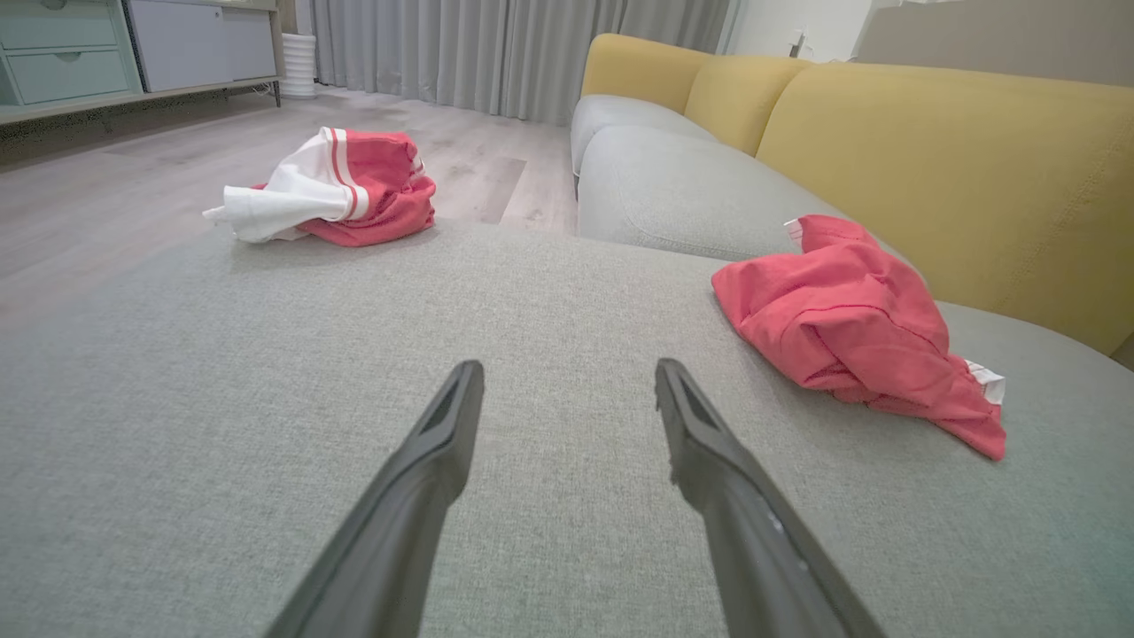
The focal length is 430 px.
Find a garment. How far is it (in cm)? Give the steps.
Pixel: (833, 308)
Opposite edges: (770, 256), (1004, 451)
Apparent size = sqrt((1004 - 770)^2 + (451 - 256)^2) = 305 px
True size: about 19.1 cm
Distance from the camera = focal length * true size / apparent size = 430 * 19.1 / 305 = 26.9 cm
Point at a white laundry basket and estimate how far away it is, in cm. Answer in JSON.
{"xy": [297, 85], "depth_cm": 263.9}
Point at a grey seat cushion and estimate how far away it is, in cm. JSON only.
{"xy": [214, 392], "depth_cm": 21.6}
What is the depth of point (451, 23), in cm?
311.5
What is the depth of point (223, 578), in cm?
15.7
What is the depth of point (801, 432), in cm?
25.4
